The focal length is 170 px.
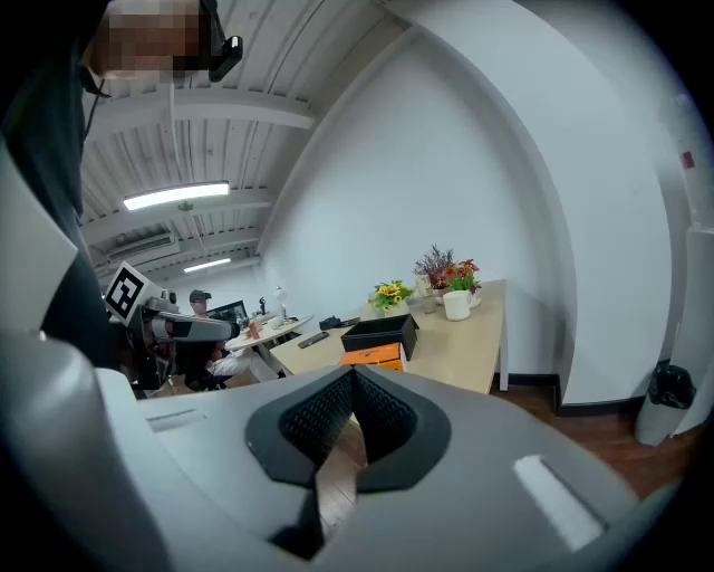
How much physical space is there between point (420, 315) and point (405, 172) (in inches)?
39.05

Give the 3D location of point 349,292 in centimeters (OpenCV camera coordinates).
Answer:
(-8.9, 9.6, 187.2)

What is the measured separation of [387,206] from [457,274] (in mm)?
860

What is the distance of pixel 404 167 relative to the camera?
1.044m

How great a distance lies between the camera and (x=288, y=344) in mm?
926

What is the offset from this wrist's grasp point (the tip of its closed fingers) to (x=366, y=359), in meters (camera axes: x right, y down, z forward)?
(0.027, 0.119, 0.257)

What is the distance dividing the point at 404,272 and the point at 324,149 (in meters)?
1.596

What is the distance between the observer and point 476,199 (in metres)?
0.794

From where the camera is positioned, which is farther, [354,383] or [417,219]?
[417,219]

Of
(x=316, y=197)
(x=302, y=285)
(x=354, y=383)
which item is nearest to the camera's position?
(x=354, y=383)

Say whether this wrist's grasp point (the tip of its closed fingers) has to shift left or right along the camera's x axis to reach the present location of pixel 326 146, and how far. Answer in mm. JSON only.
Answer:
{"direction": "left", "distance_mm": 333}

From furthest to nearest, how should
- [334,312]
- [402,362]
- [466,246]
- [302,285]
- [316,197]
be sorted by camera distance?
[302,285] → [334,312] → [316,197] → [466,246] → [402,362]

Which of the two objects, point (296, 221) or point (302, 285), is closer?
point (296, 221)

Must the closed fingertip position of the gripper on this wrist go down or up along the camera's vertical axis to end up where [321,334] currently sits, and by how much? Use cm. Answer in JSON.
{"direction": "down", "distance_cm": 22.9}

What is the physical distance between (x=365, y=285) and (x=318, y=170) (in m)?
1.431

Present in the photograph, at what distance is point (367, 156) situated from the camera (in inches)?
48.20

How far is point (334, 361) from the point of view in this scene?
0.572 metres

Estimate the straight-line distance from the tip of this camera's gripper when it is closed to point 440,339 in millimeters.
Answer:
477

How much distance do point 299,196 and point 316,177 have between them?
465mm

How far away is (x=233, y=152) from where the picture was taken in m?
1.513

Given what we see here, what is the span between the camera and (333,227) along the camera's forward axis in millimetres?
1781

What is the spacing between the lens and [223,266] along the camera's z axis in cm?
398.5

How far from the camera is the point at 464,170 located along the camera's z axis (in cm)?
78.5

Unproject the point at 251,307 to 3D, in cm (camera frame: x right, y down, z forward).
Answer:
(-310.2, 71.0, 441.8)

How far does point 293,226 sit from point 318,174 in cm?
95.4

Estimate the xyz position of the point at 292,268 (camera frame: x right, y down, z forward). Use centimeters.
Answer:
(-113.5, -26.0, 282.6)

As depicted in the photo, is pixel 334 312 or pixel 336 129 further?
pixel 334 312
